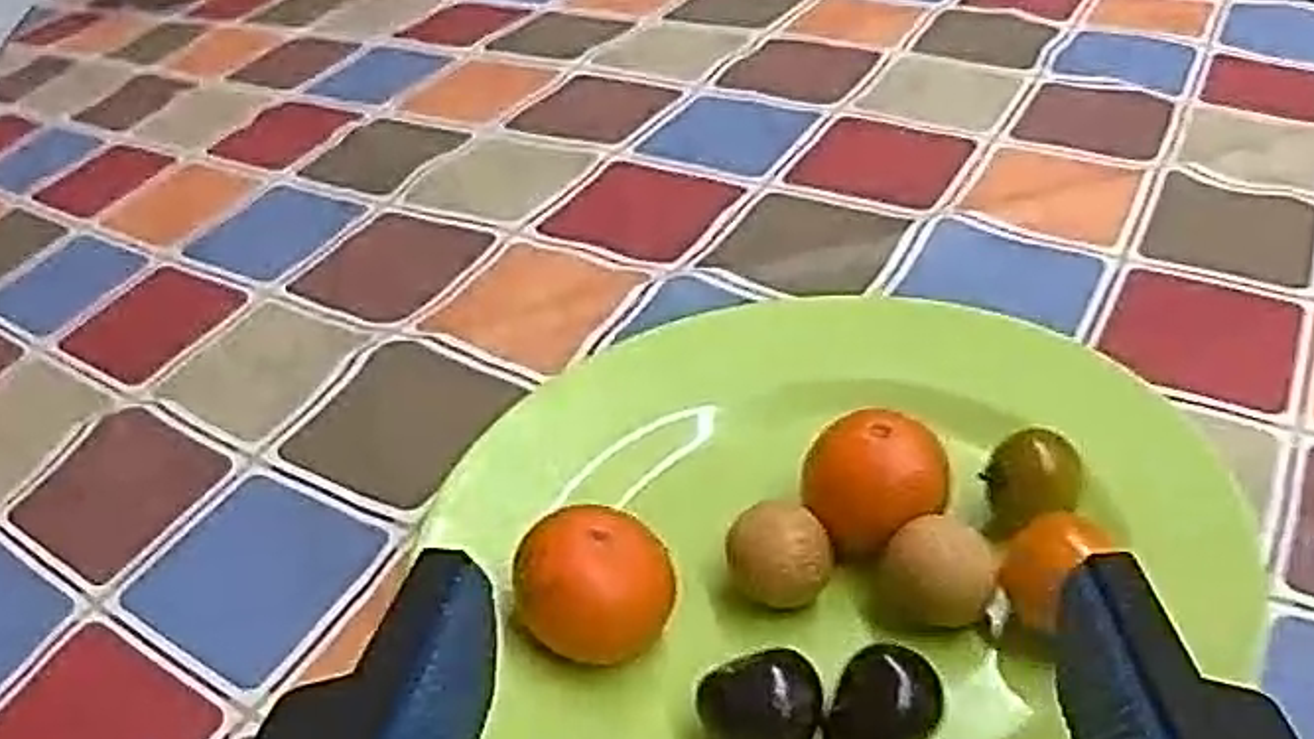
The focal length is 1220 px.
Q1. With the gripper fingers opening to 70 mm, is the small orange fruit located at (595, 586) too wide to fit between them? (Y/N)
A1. N.

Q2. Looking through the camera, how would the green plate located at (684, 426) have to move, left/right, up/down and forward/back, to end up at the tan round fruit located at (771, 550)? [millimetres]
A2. Right: 26 mm; down: 23 mm; back: 65 mm.

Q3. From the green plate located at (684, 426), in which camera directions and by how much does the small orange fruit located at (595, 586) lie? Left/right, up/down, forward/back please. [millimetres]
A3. Left: 15 mm; down: 28 mm; back: 83 mm.

